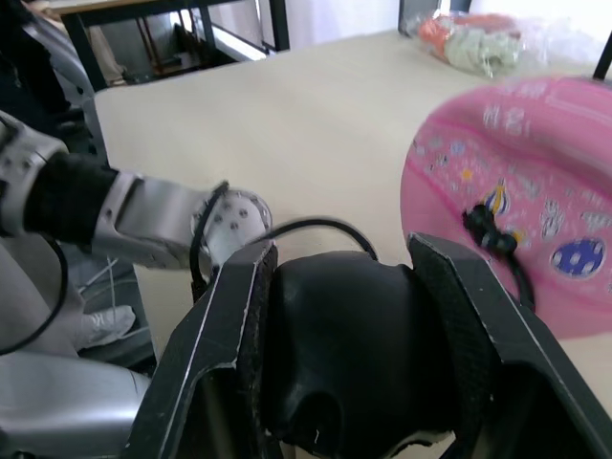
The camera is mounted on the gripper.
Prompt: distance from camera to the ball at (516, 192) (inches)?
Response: 9.9 in

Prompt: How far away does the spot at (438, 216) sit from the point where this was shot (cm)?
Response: 27.5 cm

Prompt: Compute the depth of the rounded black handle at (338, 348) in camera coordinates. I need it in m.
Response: 0.070 m

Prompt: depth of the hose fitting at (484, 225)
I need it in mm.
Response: 243 mm

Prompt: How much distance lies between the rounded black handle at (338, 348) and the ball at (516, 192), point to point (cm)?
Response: 23.2 cm

